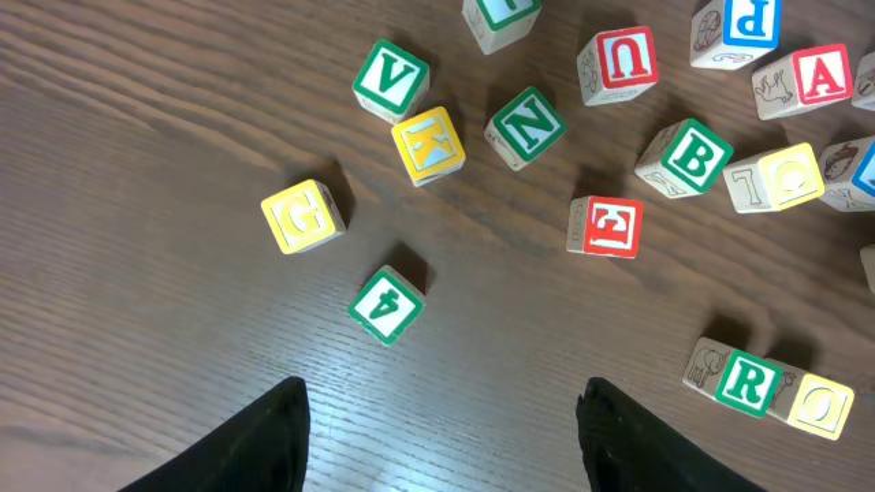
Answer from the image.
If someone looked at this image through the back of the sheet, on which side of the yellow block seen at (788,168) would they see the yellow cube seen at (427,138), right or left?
right

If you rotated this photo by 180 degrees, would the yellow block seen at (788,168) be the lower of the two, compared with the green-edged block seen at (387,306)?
yes

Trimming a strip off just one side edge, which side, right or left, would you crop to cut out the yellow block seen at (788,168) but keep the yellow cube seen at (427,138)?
right

